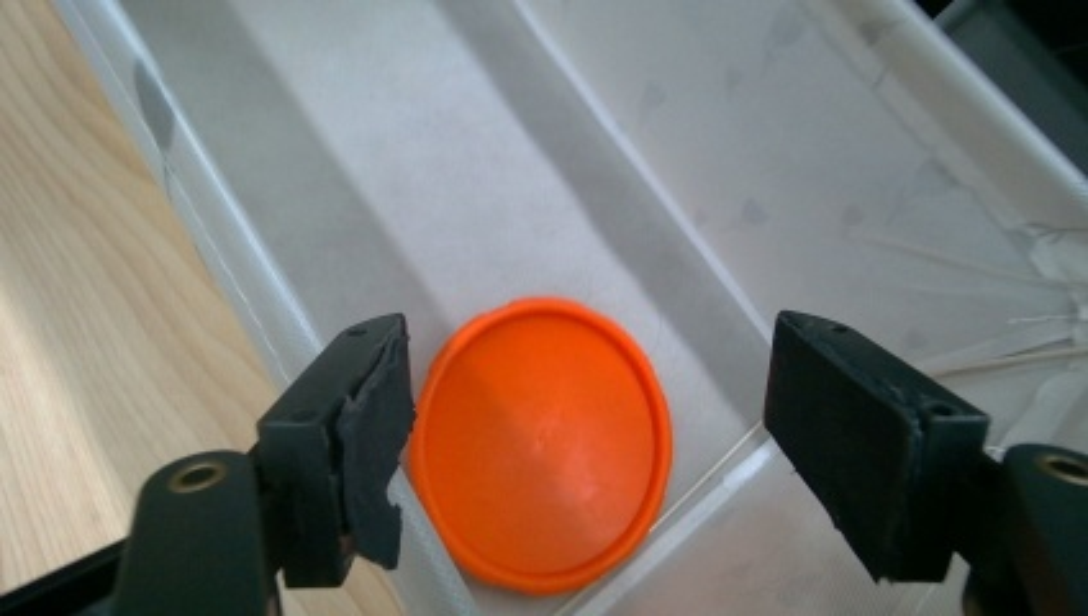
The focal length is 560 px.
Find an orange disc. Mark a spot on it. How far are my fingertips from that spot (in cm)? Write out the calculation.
Where the fingertips would meet: at (587, 340), depth ≈ 11.2 cm
Orange disc: at (540, 445), depth ≈ 29.5 cm
Ahead = object depth - fingertip depth = 29.5 - 11.2 = 18.3 cm
Right of the fingertips ≈ -1.0 cm
Down from the fingertips ≈ 6.6 cm
Total distance = √(ahead² + right² + down²) = √(18.3² + (-1.0)² + 6.6²) = 19.5 cm
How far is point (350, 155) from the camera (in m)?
0.34
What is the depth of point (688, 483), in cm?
32.6
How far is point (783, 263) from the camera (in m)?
0.35
